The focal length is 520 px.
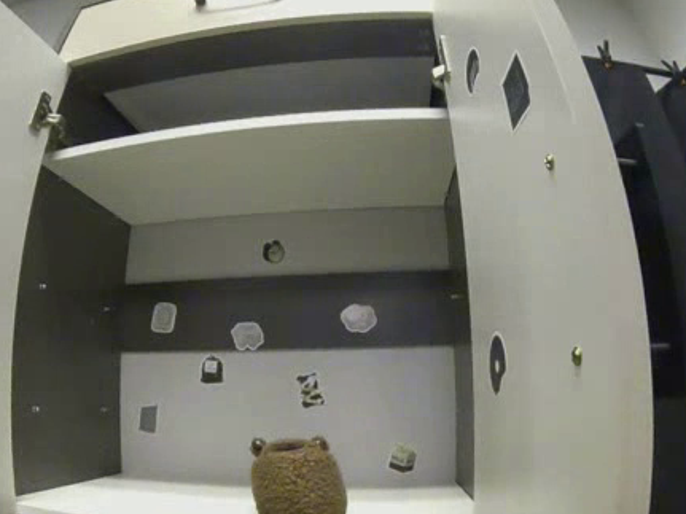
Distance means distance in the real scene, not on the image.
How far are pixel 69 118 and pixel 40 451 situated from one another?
0.482 metres

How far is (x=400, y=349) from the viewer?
2.314ft

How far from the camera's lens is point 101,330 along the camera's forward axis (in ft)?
2.194

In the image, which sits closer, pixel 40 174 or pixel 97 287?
pixel 40 174

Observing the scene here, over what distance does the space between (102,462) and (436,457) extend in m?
0.485

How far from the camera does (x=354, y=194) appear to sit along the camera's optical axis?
72.2cm

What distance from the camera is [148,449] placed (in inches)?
26.51

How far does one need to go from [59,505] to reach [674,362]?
976 mm

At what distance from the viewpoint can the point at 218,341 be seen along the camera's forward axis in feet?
2.383

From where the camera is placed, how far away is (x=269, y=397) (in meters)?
0.693

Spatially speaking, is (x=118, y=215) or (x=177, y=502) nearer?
(x=177, y=502)

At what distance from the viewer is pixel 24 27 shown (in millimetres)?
468

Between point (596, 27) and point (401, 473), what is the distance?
201.1 cm

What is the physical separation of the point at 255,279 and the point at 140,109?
35.7 centimetres

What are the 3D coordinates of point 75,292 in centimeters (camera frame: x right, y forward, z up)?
(-35.5, 61.0, -4.1)

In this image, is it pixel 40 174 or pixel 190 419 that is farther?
pixel 190 419

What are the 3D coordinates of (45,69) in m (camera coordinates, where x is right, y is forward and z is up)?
(-0.365, 0.522, 0.288)

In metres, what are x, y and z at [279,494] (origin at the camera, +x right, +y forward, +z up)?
(-0.046, 0.329, -0.194)

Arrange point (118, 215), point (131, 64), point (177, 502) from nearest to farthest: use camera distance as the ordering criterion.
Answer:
point (177, 502)
point (131, 64)
point (118, 215)

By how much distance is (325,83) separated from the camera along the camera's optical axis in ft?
2.285

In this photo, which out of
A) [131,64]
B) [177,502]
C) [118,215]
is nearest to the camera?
[177,502]

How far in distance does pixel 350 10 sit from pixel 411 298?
0.454 metres

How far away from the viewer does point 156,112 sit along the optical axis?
734 millimetres
